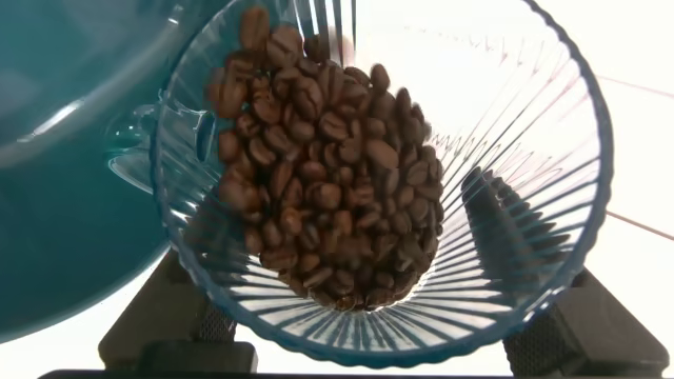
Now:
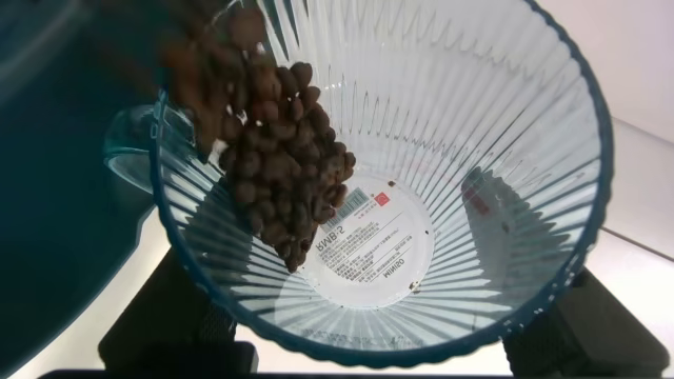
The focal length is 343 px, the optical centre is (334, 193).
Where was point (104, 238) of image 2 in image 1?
[153, 221]
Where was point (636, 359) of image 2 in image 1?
on the gripper
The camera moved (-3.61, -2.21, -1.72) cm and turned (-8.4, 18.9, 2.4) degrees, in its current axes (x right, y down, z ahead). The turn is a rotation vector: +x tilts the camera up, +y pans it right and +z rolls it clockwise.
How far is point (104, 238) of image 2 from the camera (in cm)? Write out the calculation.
In image 1: (153, 221)
Lens distortion: small
Corrected for the turn = (153, 221) rotated by (8.4, -18.9, -2.4) degrees = (-28, 183)
Shift in x = -28 - 104 = -132 px
Pixels from centre = -28 - 334 = -362 px
Depth = (focal length × move right - pixels from centre × move ahead) / shift = (343 × (-3.61) - (-362) × (-1.72)) / (-132) = (-1238.23 - 622.64) / (-132) = -1860.87 / (-132) = 14.1 cm
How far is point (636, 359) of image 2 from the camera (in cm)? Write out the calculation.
In image 1: it moves with the camera, so can't triangulate
Estimated depth ≈ 6.9 cm
